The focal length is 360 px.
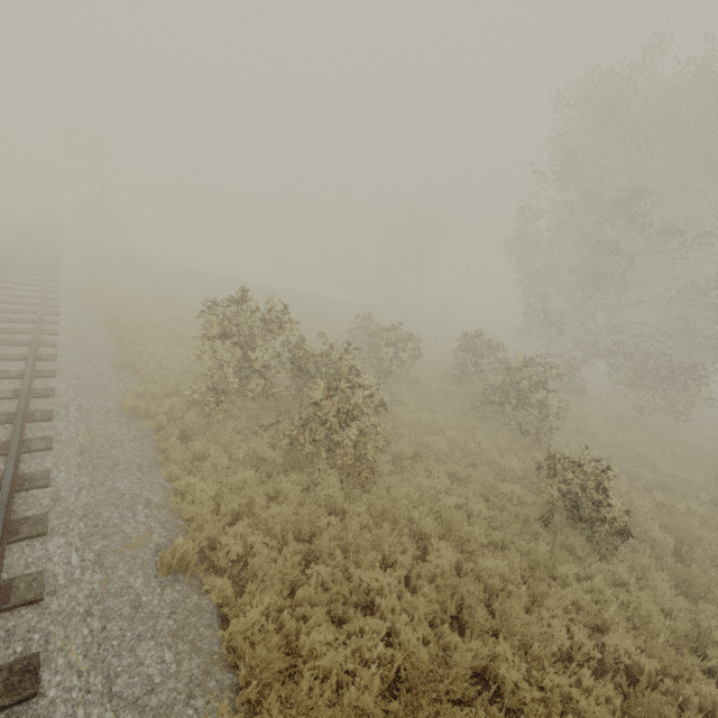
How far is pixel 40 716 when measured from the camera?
3264mm

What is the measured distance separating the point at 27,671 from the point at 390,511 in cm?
577

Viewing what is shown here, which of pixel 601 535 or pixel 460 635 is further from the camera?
pixel 601 535

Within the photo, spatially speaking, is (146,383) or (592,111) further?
(592,111)

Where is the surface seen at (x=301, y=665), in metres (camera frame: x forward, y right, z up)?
(4.54, -0.73, -3.88)

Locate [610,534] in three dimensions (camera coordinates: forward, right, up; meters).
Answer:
(8.26, 5.79, -4.04)

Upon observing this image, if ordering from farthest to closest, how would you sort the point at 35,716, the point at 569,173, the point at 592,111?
the point at 592,111, the point at 569,173, the point at 35,716

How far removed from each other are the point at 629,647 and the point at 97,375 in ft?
41.7

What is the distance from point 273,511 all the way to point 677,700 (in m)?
6.95

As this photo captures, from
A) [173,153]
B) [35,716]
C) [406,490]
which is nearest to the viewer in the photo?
[35,716]

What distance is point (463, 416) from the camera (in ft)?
44.4

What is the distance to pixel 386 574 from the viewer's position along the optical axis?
6.04 meters

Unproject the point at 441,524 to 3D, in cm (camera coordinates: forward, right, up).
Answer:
(764, 175, -352)

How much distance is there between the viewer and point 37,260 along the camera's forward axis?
18.6 metres

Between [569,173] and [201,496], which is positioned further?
[569,173]

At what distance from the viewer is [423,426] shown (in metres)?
11.9

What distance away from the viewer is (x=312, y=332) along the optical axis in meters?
20.0

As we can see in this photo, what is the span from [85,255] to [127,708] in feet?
93.0

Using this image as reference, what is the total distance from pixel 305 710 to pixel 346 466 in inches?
189

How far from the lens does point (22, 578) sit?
4246 millimetres

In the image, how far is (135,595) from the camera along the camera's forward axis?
457cm

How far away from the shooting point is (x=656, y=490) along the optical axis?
434 inches
